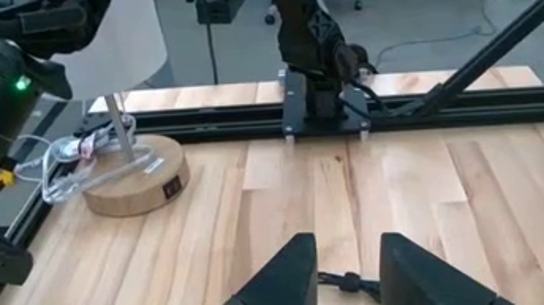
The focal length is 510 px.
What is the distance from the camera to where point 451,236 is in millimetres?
561

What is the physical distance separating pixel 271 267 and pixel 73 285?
0.542 metres

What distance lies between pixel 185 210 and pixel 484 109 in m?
0.458

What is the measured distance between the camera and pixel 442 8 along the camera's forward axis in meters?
3.723

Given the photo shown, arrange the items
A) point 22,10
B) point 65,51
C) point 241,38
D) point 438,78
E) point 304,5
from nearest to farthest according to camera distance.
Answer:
point 22,10 → point 65,51 → point 304,5 → point 438,78 → point 241,38

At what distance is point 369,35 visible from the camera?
3.435 metres

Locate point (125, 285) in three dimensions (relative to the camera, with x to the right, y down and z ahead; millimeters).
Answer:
(-157, 144, 558)

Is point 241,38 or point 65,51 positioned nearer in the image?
point 65,51

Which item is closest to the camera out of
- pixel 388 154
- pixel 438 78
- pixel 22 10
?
pixel 22 10

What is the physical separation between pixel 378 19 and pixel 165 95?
3.027 meters

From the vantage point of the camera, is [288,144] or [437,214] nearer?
[437,214]

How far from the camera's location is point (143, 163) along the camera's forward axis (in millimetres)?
690

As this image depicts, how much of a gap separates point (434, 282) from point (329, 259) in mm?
485

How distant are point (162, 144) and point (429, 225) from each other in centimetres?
37.7

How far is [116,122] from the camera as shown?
2.166 ft

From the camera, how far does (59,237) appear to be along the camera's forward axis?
0.638m

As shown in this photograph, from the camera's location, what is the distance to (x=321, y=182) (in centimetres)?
66.9

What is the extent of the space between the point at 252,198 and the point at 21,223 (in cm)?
28.5

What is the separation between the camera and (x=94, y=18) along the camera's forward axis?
392mm

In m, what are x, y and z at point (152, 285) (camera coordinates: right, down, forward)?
(-0.128, 0.143, 0.554)

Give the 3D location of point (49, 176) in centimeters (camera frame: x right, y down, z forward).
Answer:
(-29.5, 3.2, 69.9)

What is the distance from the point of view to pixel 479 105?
0.765m

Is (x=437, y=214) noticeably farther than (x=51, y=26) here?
Yes
